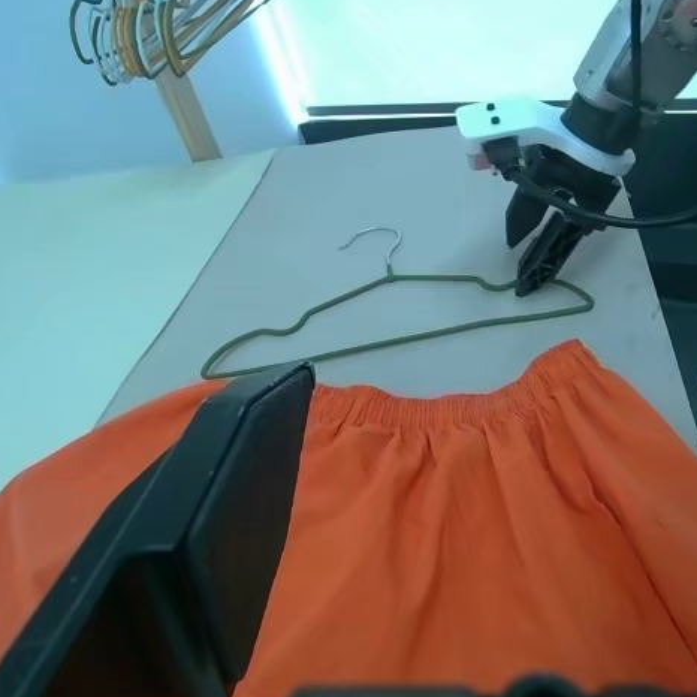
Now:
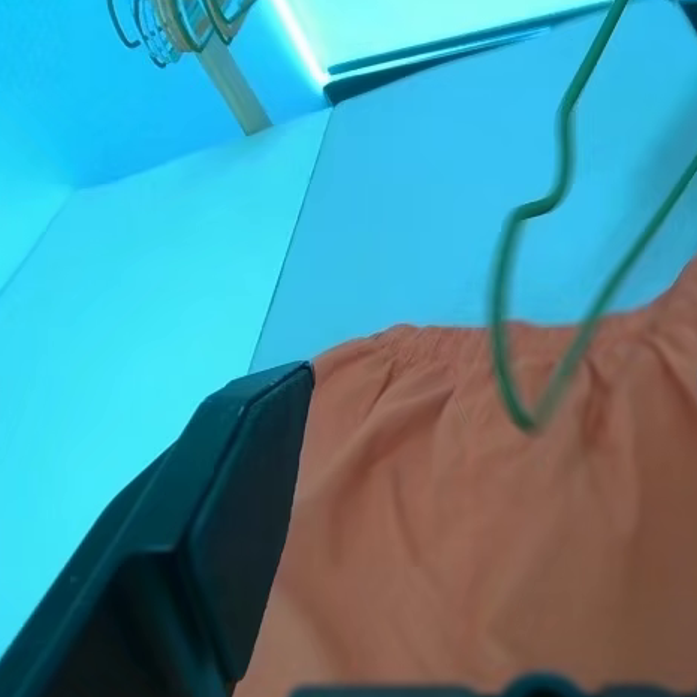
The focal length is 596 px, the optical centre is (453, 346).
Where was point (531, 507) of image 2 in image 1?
[338, 569]
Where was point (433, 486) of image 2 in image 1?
hidden
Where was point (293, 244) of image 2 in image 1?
[203, 277]
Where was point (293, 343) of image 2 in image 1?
[174, 373]
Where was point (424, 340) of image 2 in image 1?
hidden
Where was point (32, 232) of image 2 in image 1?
out of view
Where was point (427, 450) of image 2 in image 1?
hidden
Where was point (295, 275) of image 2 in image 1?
[195, 308]
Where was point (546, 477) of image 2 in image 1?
[359, 542]
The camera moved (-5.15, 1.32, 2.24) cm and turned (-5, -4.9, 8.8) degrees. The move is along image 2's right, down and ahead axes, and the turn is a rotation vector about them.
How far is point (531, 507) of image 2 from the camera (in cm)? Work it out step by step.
In image 1: (338, 569)
Lens distortion: small
Without the rotation = (338, 569) rotated by (5, 4.9, -8.8) degrees = (423, 520)
Shift in x = 423 - 531 = -108 px
Pixels from centre = 423 - 453 = -30 px
Depth = (focal length × move right - pixels from centre × move ahead) / shift = (596 × (-5.15) - (-30) × 2.24) / (-108) = (-3069.4 - (-67.2)) / (-108) = -3002.2 / (-108) = 27.8 cm
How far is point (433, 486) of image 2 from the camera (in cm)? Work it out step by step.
In image 1: hidden, so can't triangulate
Depth ≈ 30.0 cm
